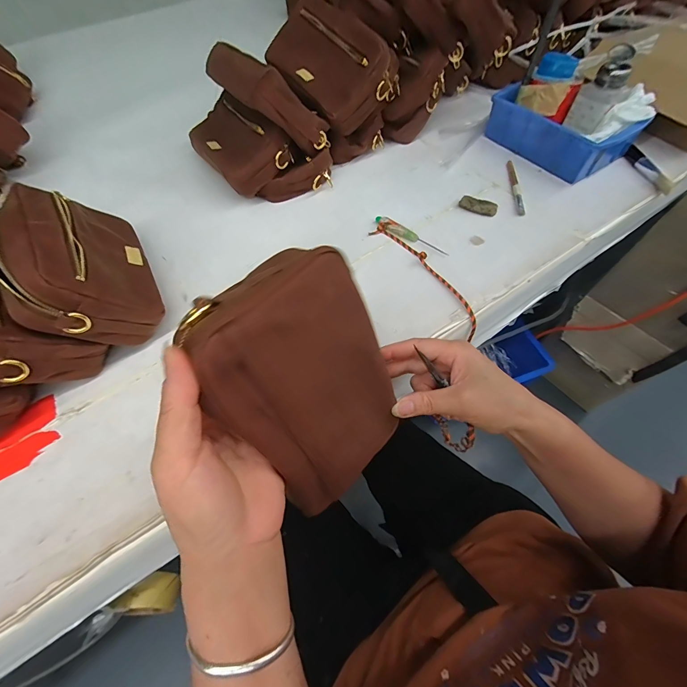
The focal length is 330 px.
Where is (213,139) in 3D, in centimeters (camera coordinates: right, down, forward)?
(-20.3, -32.0, 52.3)

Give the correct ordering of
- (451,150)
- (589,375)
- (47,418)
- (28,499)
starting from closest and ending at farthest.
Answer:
1. (28,499)
2. (47,418)
3. (451,150)
4. (589,375)

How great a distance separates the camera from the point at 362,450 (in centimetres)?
27.3

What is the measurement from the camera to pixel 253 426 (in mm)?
187

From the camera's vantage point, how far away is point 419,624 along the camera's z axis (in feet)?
1.06

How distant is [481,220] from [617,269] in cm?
53.8

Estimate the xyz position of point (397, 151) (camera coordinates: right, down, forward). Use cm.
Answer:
(9.5, -33.6, 58.4)

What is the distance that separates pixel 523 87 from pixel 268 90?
408mm

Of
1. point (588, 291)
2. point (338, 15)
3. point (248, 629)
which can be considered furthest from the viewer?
point (588, 291)

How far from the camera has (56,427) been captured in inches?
13.48

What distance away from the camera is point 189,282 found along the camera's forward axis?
17.34 inches

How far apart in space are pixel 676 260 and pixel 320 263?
84.9 centimetres

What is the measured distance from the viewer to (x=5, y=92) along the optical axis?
65.0cm

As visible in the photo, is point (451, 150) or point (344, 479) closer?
point (344, 479)

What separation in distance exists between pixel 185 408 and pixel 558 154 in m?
0.63

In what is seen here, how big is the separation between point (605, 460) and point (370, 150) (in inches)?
21.47

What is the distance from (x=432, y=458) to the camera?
53.8 centimetres

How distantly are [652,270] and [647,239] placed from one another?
8.2 centimetres

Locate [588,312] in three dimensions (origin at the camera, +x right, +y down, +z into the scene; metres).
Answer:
(0.655, -0.083, 0.892)

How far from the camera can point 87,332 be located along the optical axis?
32.2 cm

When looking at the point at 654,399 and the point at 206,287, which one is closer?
the point at 206,287

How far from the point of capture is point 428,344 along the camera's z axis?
29.5 centimetres

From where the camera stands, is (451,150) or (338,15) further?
(451,150)
